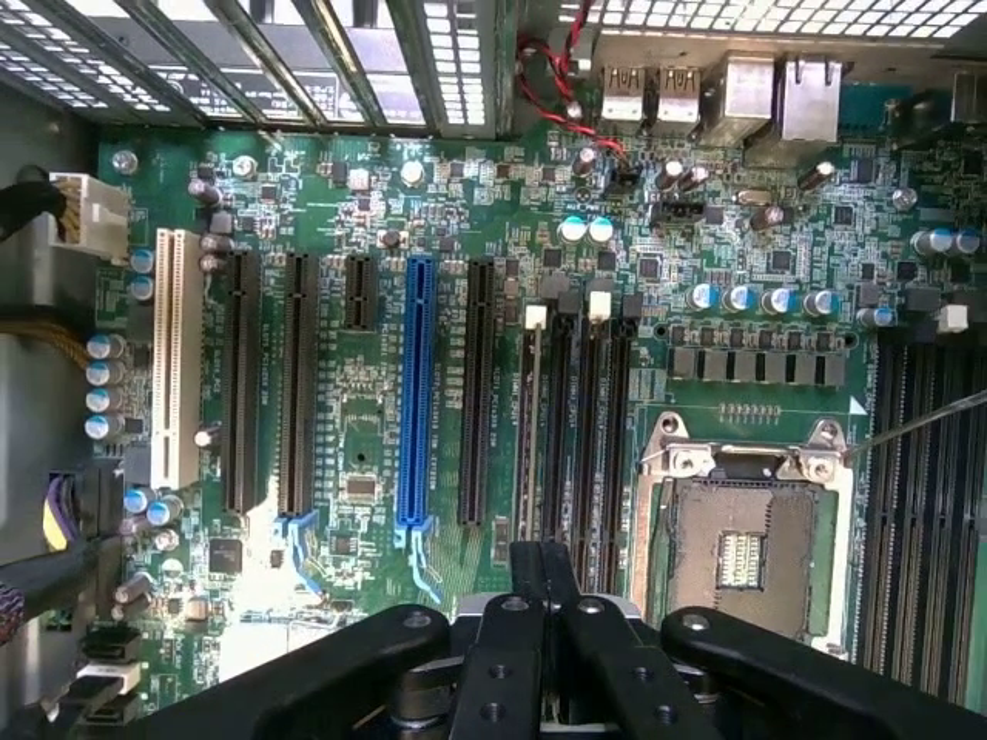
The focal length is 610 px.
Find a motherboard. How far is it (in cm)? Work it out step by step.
Pixel: (409, 358)
Edges: (102, 421), (875, 380)
Span in pixels = √((875 - 102)² + (421 - 380)²) = 774 px
Physical span ≈ 26.8 cm
Distance = focal length × physical span / span in pixels = 610 × 26.8 / 774 = 21.1 cm
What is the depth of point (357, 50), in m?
0.154
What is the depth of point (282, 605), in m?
0.217
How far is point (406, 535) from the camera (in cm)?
20.4
